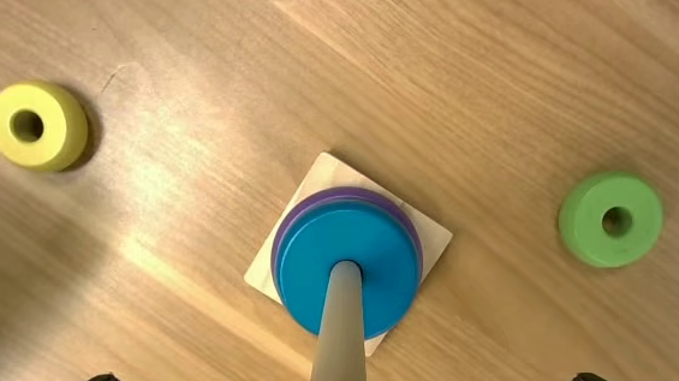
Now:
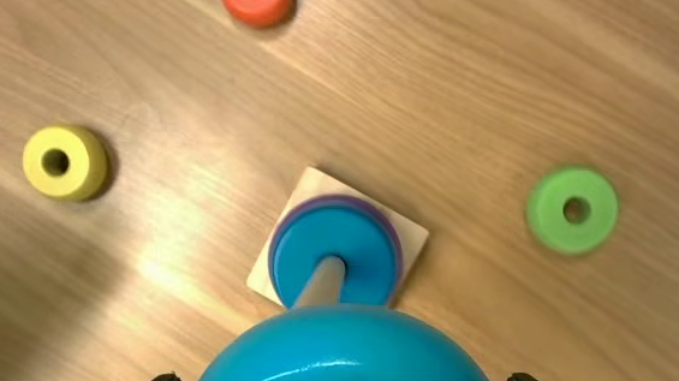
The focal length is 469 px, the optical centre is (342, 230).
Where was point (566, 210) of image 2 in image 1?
[604, 221]
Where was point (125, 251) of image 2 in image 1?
[106, 231]
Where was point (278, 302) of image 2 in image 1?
[278, 301]
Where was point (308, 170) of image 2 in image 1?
[321, 155]
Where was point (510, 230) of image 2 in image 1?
[538, 235]
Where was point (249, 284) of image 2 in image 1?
[247, 278]
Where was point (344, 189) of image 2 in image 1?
[361, 181]
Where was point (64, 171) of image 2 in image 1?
[37, 136]
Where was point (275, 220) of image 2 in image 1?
[281, 210]
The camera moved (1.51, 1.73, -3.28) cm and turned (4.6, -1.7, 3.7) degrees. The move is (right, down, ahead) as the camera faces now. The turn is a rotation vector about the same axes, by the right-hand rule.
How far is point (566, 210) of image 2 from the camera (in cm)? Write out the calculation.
In image 1: (604, 221)
Lens distortion: small
Corrected for the turn = (604, 221) rotated by (-4.6, 1.7, -3.7) degrees = (623, 241)
Disparity in x = 623 - 566 = 57 px
Pixels from centre = 623 - 342 = 281 px
Depth = (focal length · move right - pixels from centre · move ahead) / disparity = (469 · 1.51 - 281 · (-3.28)) / 57 = (708.19 - (-921.68)) / 57 = 1629.87 / 57 = 28.6 cm
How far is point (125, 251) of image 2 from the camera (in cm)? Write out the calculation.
In image 1: (106, 231)
Lens distortion: small
Corrected for the turn = (106, 231) rotated by (-4.6, 1.7, -3.7) degrees = (124, 283)
Disparity in y = 283 - 251 = 32 px
Pixels from centre = 283 - 230 = 53 px
Depth = (focal length · move down - pixels from centre · move ahead) / disparity = (469 · 1.73 - 53 · (-3.28)) / 32 = (811.37 - (-173.84)) / 32 = 985.21 / 32 = 30.8 cm
